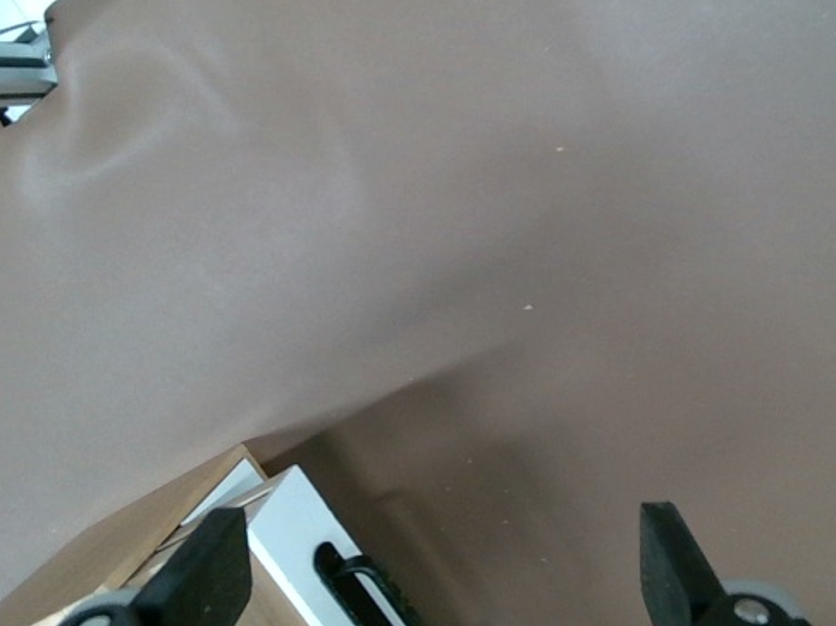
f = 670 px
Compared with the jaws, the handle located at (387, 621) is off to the left.
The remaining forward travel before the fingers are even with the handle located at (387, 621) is 304 mm.
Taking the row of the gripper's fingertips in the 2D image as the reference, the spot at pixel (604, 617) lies below it.
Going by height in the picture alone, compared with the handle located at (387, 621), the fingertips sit higher.
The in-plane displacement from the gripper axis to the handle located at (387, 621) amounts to 62 mm left and 237 mm down.
